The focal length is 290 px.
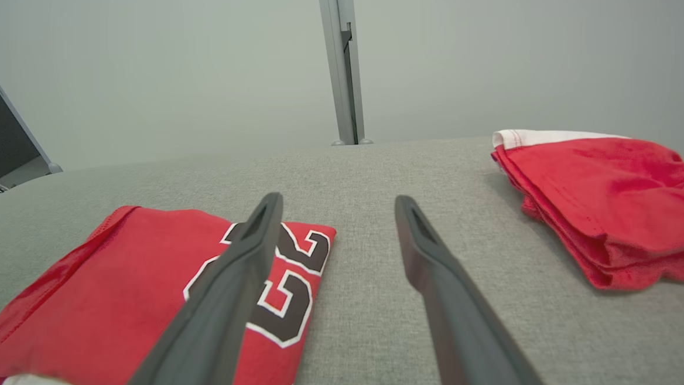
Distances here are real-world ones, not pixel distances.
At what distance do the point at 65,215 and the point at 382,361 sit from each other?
1.348 ft

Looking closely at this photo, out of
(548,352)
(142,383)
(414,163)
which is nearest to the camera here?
(142,383)

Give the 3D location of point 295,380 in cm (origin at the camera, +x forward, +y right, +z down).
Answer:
(15.7, -2.5, 10.3)

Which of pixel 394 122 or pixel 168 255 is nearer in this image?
pixel 168 255

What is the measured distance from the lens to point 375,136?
0.710 m

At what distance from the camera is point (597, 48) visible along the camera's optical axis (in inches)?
21.08

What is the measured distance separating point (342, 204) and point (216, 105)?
58.4cm

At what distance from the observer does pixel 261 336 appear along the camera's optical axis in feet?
0.490

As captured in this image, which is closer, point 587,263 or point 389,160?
point 587,263

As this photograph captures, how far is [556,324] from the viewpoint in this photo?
16.3 cm

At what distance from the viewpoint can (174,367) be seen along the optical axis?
2.25 inches

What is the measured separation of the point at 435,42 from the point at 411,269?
61.4 cm

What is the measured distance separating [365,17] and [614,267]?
57.6cm

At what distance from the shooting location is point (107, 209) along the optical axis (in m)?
0.340

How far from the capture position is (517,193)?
0.264 metres

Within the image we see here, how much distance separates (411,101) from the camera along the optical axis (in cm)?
64.6

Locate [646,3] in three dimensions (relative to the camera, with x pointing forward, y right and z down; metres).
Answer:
(0.481, 0.560, -0.346)

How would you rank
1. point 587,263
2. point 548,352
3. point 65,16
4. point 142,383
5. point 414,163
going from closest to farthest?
point 142,383 < point 548,352 < point 587,263 < point 414,163 < point 65,16

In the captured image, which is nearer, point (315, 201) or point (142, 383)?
point (142, 383)

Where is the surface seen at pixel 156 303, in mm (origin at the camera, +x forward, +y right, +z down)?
(173, -113, 68)

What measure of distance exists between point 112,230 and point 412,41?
59.0 cm

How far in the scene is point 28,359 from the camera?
0.149 meters

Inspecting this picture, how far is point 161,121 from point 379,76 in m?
0.586
